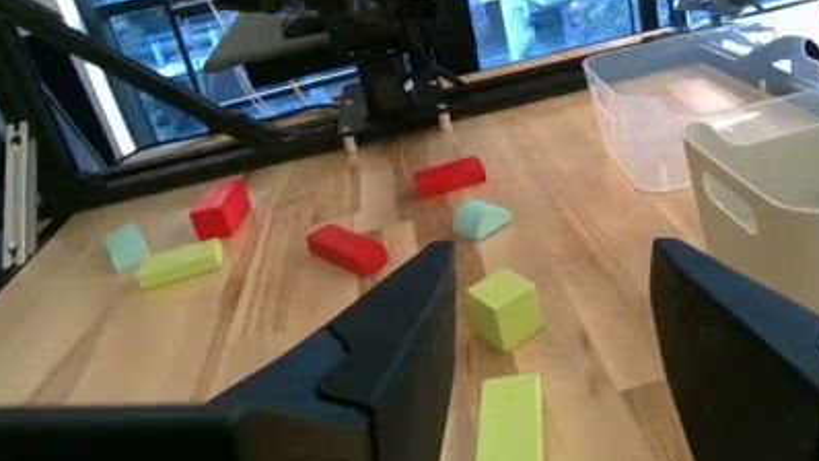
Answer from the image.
Quick question: the red block at (336, 243) or the yellow-green cube at (501, 295), which is closer to the gripper's fingertips?
The yellow-green cube.
gripper stays still: does the teal block at (478, 219) need to go right to line up with it? Write 1 for yes and 0 for no.
1
For reaching the teal block at (478, 219), does the yellow-green cube at (501, 295) go up or down in the picture?
Up.
